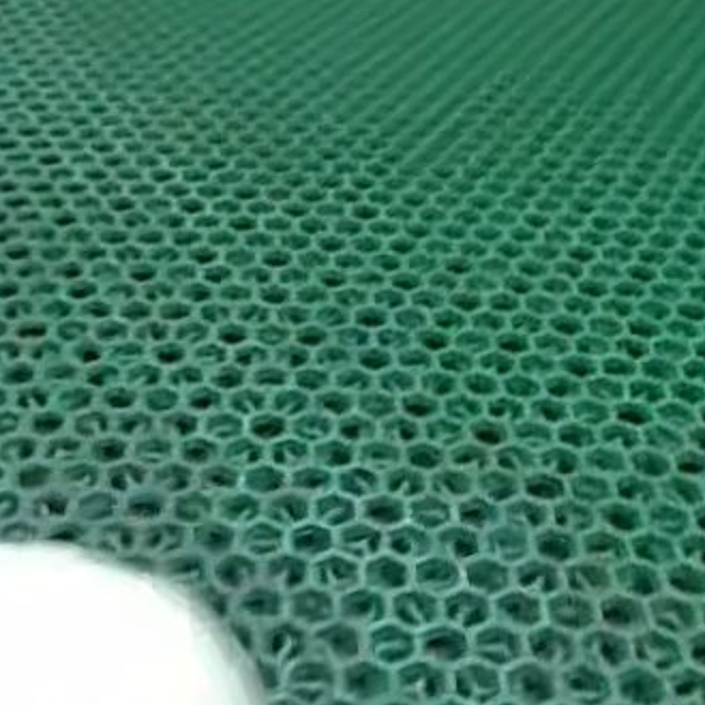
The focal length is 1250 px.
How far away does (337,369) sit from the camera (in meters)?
0.37

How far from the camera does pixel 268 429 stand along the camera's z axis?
34.2 cm

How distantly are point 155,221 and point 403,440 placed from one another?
13.2cm

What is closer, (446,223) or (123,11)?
(446,223)

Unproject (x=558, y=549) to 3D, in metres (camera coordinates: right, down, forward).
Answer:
(0.051, 0.048, 0.314)

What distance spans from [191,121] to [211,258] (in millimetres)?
100

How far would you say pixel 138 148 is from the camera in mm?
462

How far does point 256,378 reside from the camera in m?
0.36

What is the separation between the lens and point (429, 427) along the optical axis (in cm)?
34.9

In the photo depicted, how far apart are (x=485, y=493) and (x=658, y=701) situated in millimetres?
70

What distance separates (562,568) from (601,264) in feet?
0.46

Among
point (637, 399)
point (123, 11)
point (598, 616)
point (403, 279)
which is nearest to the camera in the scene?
point (598, 616)

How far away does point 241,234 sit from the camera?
0.42 metres

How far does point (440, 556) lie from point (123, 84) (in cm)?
27.6

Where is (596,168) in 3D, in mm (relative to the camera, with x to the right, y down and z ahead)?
(91, -69, 468)

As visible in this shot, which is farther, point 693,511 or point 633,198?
point 633,198

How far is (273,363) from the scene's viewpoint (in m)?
0.36

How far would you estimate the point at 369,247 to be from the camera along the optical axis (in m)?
0.42

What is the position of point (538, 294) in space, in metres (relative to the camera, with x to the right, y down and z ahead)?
(0.059, -0.019, 0.401)

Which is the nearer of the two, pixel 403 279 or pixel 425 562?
pixel 425 562

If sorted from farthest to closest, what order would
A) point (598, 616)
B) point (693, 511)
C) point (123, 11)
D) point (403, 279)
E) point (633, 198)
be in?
1. point (123, 11)
2. point (633, 198)
3. point (403, 279)
4. point (693, 511)
5. point (598, 616)

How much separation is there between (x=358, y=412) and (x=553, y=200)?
0.14 metres

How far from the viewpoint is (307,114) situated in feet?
1.63
